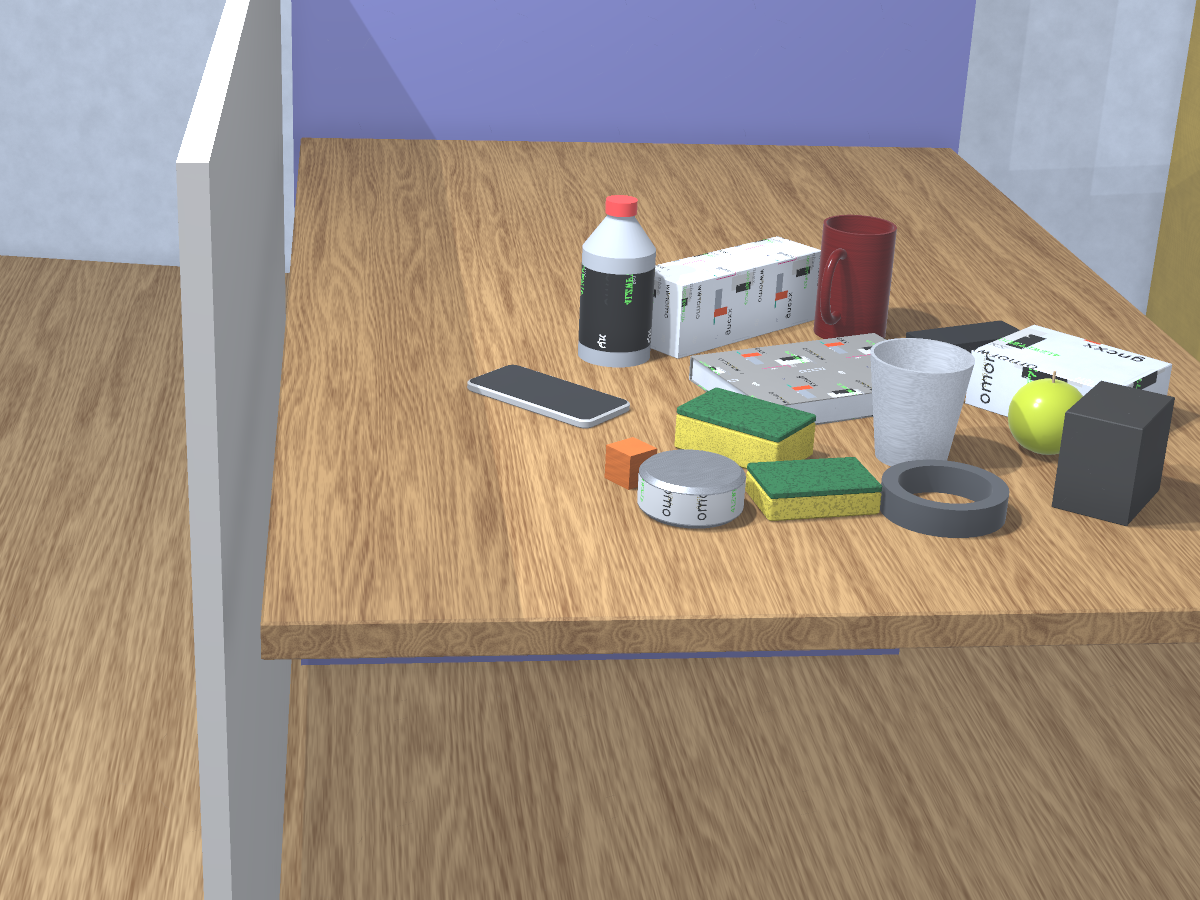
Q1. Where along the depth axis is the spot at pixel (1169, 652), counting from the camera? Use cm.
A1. 311

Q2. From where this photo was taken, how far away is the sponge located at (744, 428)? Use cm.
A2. 163

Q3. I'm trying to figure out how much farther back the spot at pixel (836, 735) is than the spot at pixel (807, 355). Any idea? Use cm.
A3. 98

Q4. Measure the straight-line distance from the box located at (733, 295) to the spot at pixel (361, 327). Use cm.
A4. 37

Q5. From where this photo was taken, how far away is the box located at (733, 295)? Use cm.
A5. 192

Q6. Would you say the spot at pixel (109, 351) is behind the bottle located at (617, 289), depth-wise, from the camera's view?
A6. yes

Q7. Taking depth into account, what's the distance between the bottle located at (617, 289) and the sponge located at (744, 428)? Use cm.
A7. 26

